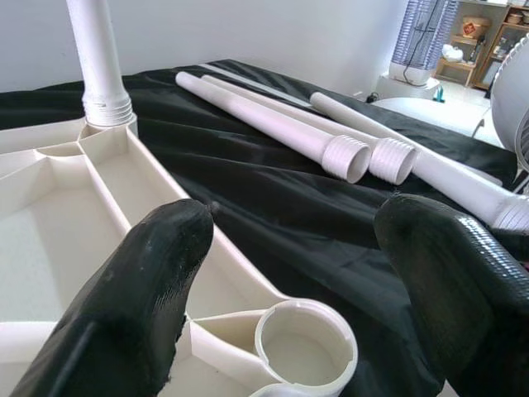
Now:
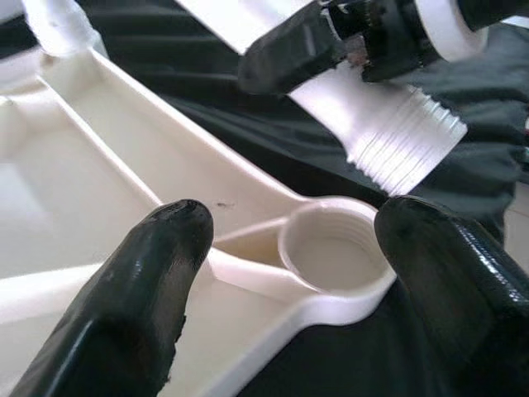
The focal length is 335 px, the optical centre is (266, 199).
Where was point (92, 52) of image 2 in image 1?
[126, 130]
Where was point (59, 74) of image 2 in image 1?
[93, 142]
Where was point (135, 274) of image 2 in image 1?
on the gripper
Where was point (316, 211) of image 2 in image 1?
[292, 309]
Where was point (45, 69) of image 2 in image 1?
[83, 137]
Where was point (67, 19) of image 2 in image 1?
[115, 102]
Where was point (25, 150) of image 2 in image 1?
[46, 201]
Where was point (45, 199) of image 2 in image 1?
[54, 249]
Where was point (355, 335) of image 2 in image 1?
out of view
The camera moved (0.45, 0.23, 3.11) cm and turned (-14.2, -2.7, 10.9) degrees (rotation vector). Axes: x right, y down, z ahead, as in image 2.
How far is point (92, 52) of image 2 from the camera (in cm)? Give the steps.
Match in image 1: (126, 130)
Lens distortion: small
With the camera's turn undone = (126, 130) rotated by (14.2, 2.7, -10.9) degrees = (115, 69)
Shift in x = 115 - 92 = 23 px
Pixels from centre = 115 - 266 = -151 px
Depth = (focal length * move right - pixels from centre * move ahead) / shift = (335 * 0.45 - (-151) * 3.11) / 23 = (150.75 - (-469.61)) / 23 = 620.36 / 23 = 27.0 cm
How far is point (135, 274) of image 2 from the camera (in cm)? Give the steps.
Match in image 1: it moves with the camera, so can't triangulate
Depth by eye: about 6.2 cm
